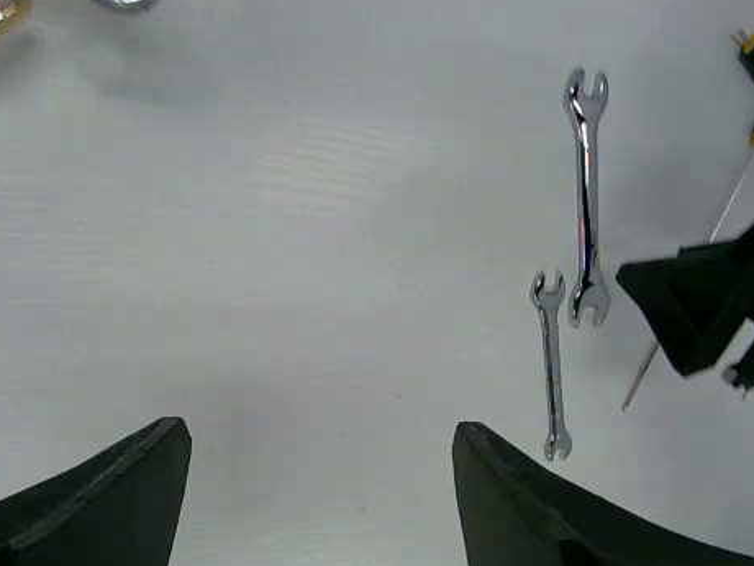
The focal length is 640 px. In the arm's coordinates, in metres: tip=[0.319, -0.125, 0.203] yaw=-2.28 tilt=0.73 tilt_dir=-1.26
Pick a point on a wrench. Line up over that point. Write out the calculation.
Wrench: pixel (584, 107)
Going straight down, the gripper lands at: (173, 300)
Gap right in the picture ≈ 0.239 m
Gap up in the picture ≈ 0.097 m
Picture right, in the arm's axes = (cos(yaw), sin(yaw)) = (cos(-2.28), sin(-2.28)) = (-0.651, -0.759)
Picture up, in the arm's axes = (-sin(yaw), cos(yaw)) = (0.759, -0.651)
Move = gap right × picture right + gap up × picture up = 0.239 × (-0.651, -0.759) + 0.097 × (0.759, -0.651) = (-0.082, -0.245) m
Target = tip + move = (0.319, -0.125) + (-0.082, -0.245) = (0.237, -0.370) m
Length of the move = √((-0.082)² + (-0.245)²) = 0.258 m
Lined up before moving (within 0.02 m)? 0.258 ≥ 0.02, so no
